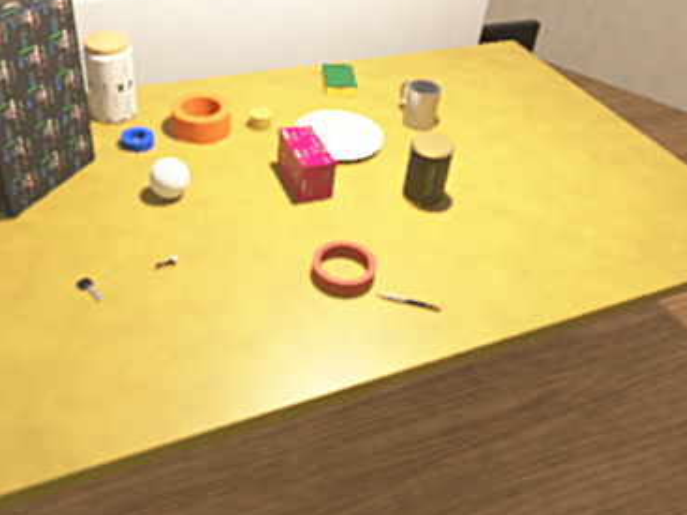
<question>From the camera, how far is the box near (306, 163)? (in centimeters) Use a full sentence.</question>
<answer>Measured from the camera, the box near (306, 163) is 113 cm away.</answer>
<question>What's the camera's distance to the sponge near (339, 79)? (in centimeters) Use a full sentence.</question>
<answer>The sponge near (339, 79) lies at roughly 147 cm from the camera.</answer>
<question>Depth to the jar near (109, 77), please. (in centimeters) Use a full sentence.</question>
<answer>Relative to the camera, the jar near (109, 77) sits at a depth of 123 cm.</answer>
<question>What distance separates the spot at pixel (57, 113) from the camera? (in centimeters) Use a full sentence.</question>
<answer>The estimated depth of the spot at pixel (57, 113) from the camera is 107 cm.</answer>
<question>In this picture, how far from the camera is the spot at pixel (285, 57)? (in centimeters) Use a full sentence.</question>
<answer>Judging by eye, the spot at pixel (285, 57) is 170 cm from the camera.</answer>
<question>So is the spot at pixel (128, 75) further from the camera than 70 cm, would you say? (yes/no)</question>
<answer>yes</answer>
<question>closer one? the spot at pixel (513, 441) / the spot at pixel (158, 165)
Use a full sentence.</question>
<answer>Of the spot at pixel (513, 441) and the spot at pixel (158, 165), the camera is closer to the spot at pixel (158, 165).</answer>
